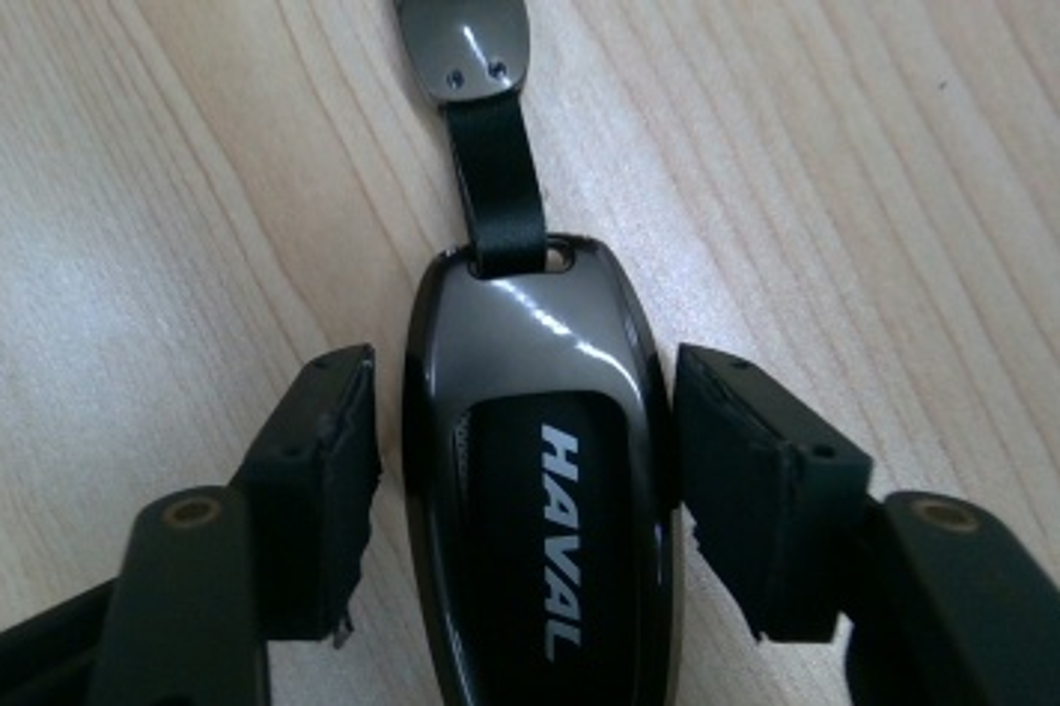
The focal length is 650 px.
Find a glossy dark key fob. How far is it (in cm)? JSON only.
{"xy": [537, 454], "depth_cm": 8.6}
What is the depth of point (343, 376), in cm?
8.5
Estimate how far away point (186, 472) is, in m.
0.111
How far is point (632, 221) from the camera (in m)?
0.109
